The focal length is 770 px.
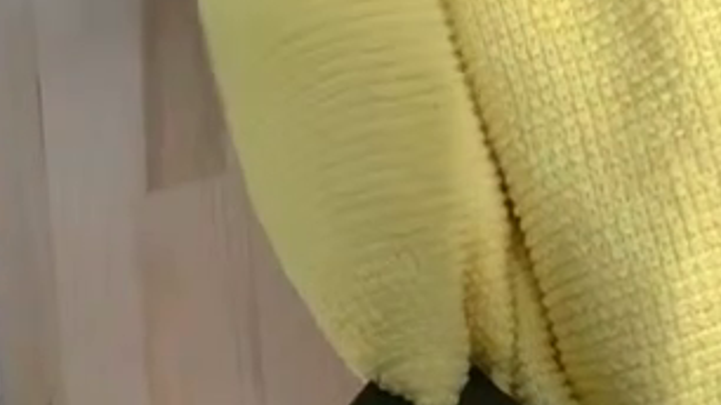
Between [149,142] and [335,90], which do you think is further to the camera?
[149,142]

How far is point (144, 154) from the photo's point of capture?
0.545ft

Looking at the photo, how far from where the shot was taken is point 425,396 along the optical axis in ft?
0.306

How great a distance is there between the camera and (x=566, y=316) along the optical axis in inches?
3.95

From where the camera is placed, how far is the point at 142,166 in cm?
16.7

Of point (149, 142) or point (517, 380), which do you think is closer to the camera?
point (517, 380)

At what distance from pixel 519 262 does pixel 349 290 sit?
0.077 feet

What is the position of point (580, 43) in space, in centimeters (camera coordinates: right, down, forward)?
(2.9, -2.0, 10.2)

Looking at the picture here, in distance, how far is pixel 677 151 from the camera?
0.094 metres

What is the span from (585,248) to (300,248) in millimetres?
39

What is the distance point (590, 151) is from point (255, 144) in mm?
47

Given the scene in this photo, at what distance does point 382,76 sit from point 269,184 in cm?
2.3

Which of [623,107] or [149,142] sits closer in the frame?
[623,107]

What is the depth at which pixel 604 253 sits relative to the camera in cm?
9.7

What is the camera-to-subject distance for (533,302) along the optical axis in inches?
4.07

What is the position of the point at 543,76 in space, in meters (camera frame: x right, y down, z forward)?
(0.024, -0.016, 0.103)

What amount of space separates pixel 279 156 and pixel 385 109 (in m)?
0.018

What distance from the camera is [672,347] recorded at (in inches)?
3.63

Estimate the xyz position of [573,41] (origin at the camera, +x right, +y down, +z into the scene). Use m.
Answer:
(0.028, -0.021, 0.102)

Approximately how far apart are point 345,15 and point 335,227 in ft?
0.096

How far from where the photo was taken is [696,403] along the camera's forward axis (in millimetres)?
90
